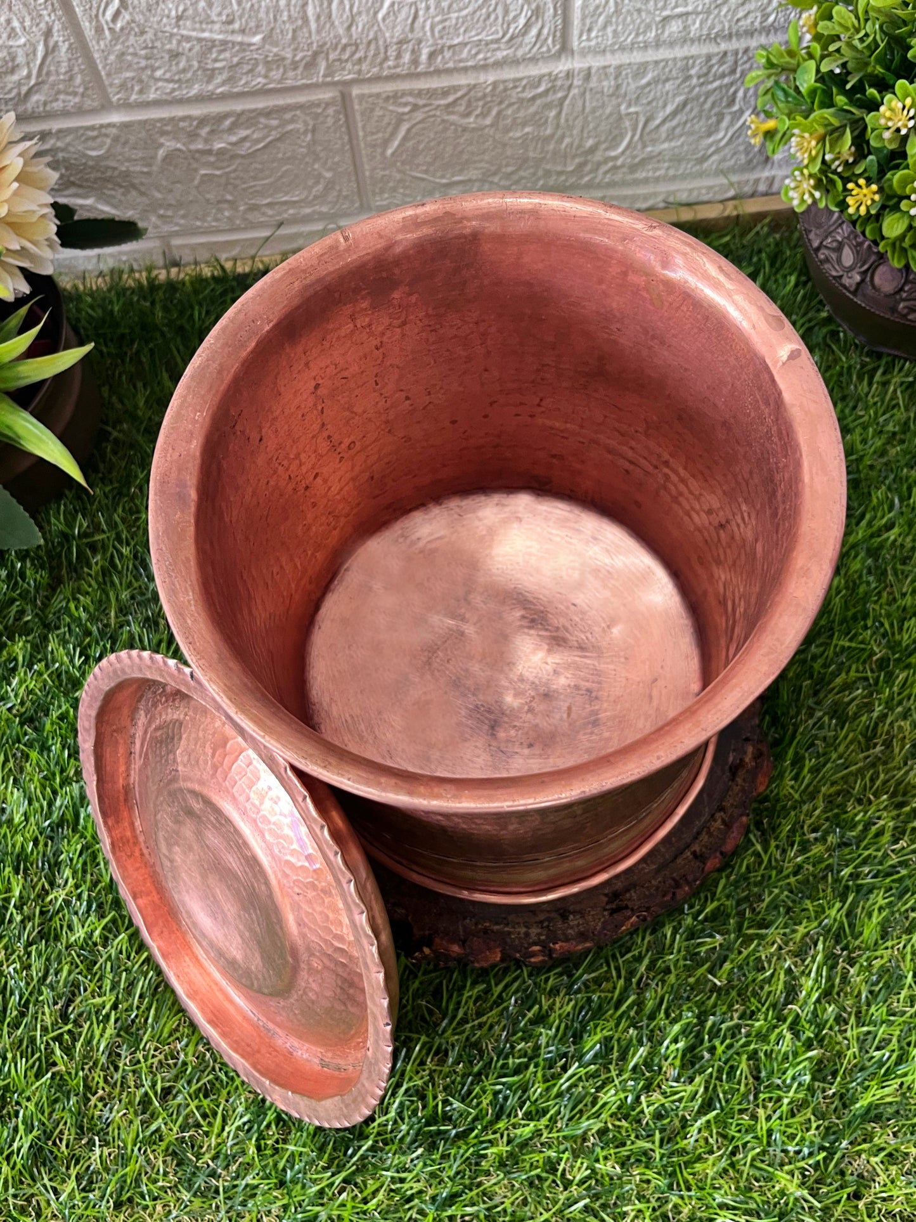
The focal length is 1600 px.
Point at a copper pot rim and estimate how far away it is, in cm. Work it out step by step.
Pixel: (569, 779)
Edge pixels: (154, 534), (843, 485)
Size in the image = sqrt((843 - 154)^2 + (534 - 485)^2) = 691 px
Real size ≈ 21.1 cm
Depth = focal length * real size / size in the image = 1600 * 21.1 / 691 = 48.9 cm
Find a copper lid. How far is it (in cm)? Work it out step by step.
Pixel: (241, 888)
Edge pixels: (109, 657), (369, 1112)
Size in the image = sqrt((369 - 109)^2 + (1112 - 657)^2) = 524 px
Real size ≈ 18.2 cm
Depth = focal length * real size / size in the image = 1600 * 18.2 / 524 = 55.6 cm
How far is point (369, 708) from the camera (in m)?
0.604
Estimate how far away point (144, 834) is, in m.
0.592
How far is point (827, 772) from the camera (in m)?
0.616
